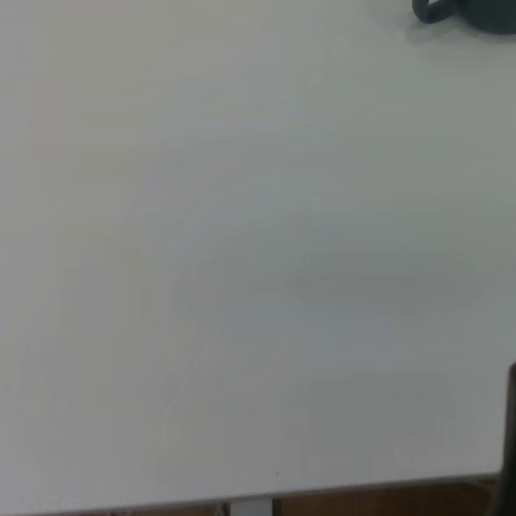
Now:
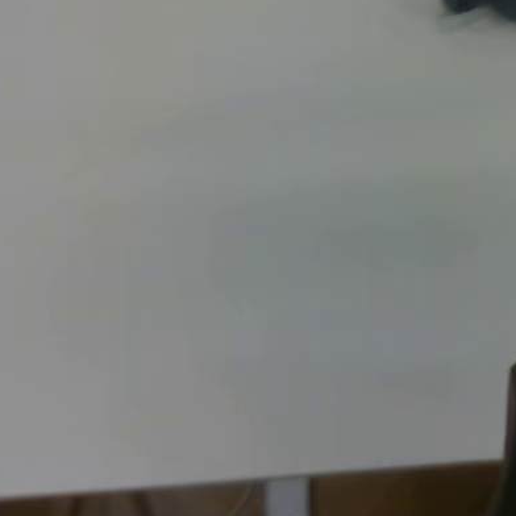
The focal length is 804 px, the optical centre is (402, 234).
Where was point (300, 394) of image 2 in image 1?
[264, 408]
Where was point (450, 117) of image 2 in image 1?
[422, 126]
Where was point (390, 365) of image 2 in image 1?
[358, 378]
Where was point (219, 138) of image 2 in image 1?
[182, 146]
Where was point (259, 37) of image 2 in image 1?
[227, 45]
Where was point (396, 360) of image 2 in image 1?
[365, 372]
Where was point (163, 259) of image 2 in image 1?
[121, 269]
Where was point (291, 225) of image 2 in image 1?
[257, 234]
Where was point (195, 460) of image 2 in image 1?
[150, 479]
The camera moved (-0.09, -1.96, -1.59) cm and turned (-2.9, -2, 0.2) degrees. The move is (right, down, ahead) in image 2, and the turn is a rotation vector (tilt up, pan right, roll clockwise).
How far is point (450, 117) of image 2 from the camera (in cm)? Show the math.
In image 1: (422, 126)
Lens distortion: small
With the camera's turn undone = (422, 126) rotated by (2.9, 2, -0.2) degrees = (450, 84)
Disparity in y = 84 − 117 = -33 px
Pixels from centre = 84 − 234 = -150 px
Depth = (focal length × move down − pixels from centre × move ahead) / disparity = (804 × (-1.96) − (-150) × (-1.59)) / (-33) = (-1575.84 − 238.5) / (-33) = -1814.34 / (-33) = 55.0 cm
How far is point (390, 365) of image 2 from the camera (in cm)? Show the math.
In image 1: (358, 378)
Lens distortion: small
With the camera's turn undone = (358, 378) rotated by (2.9, 2, -0.2) degrees = (387, 336)
Disparity in y = 336 − 365 = -29 px
Pixels from centre = 336 − 234 = 102 px
Depth = (focal length × move down − pixels from centre × move ahead) / disparity = (804 × (-1.96) − 102 × (-1.59)) / (-29) = (-1575.84 − (-162.18)) / (-29) = -1413.66 / (-29) = 48.7 cm
